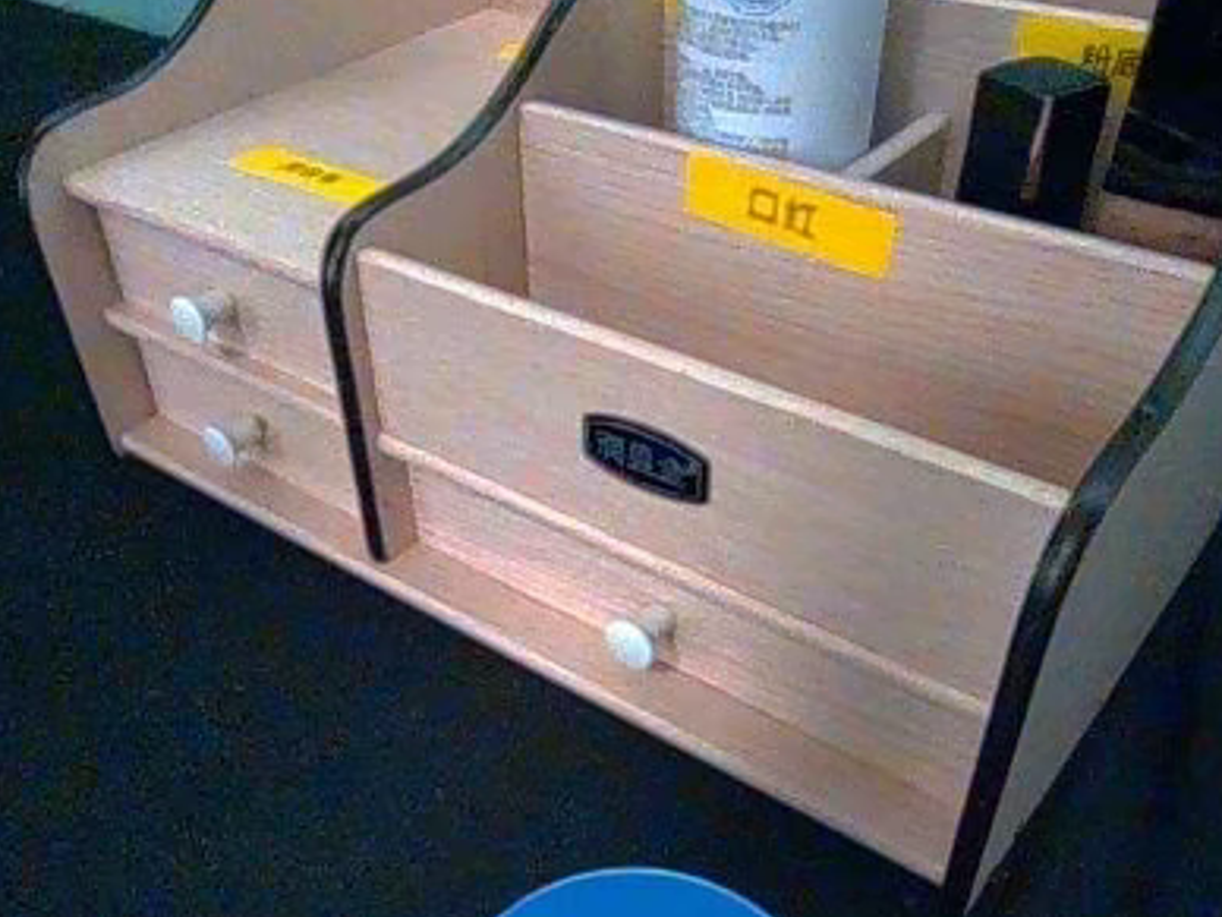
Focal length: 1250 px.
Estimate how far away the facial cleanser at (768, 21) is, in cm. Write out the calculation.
Real span ≈ 4.2 cm
Edge pixels: (679, 20), (884, 24)
Span in pixels = √((884 - 679)² + (24 - 20)²) = 205 px
Distance from the camera = focal length × real span / span in pixels = 1250 × 4.2 / 205 = 25.6 cm
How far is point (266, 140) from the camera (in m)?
0.34
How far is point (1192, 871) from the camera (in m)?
0.25
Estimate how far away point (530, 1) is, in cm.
40.7
